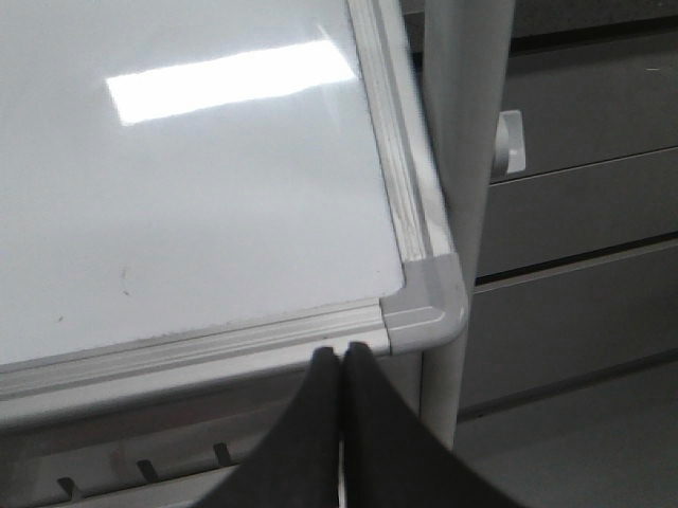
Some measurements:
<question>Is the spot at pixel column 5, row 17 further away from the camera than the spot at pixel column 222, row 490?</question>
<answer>Yep</answer>
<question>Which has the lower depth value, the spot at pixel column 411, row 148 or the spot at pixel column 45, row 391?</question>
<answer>That would be the spot at pixel column 45, row 391.</answer>
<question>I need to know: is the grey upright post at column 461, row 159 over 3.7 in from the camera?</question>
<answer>Yep</answer>
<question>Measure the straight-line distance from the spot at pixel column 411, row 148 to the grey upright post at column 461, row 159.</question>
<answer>Approximately 0.8 in.</answer>
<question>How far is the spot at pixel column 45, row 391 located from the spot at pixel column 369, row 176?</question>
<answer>Estimated: 5.2 in.</answer>
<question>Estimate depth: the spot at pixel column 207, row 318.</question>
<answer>Estimated at 7.1 in.</answer>
